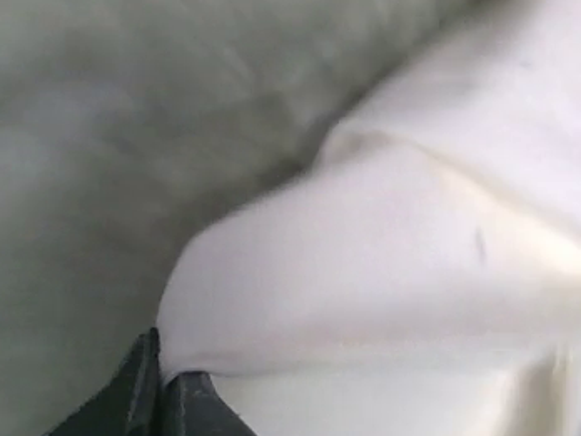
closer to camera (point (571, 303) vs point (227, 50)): point (227, 50)
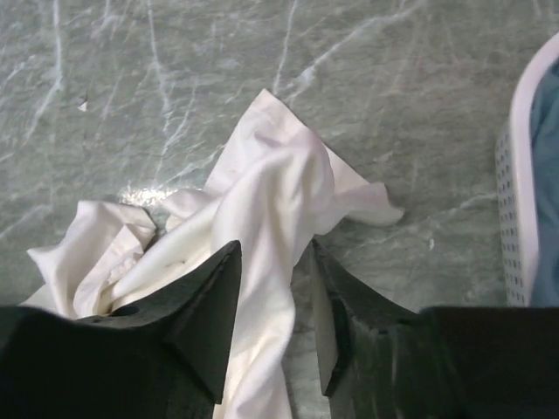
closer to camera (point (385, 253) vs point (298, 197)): point (298, 197)
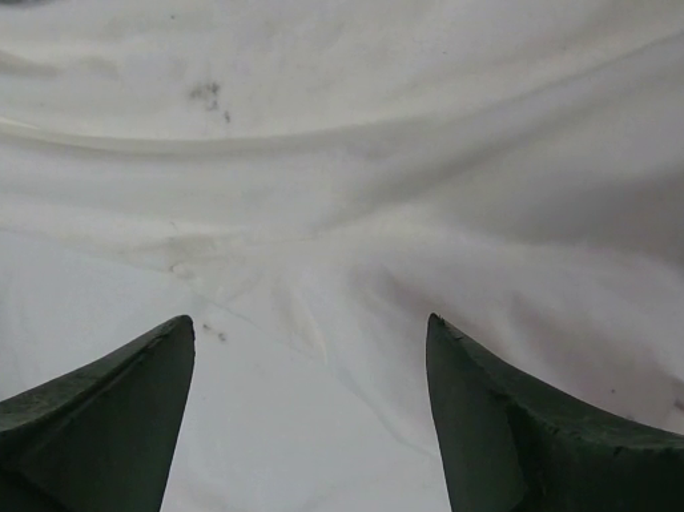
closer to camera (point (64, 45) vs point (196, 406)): point (64, 45)
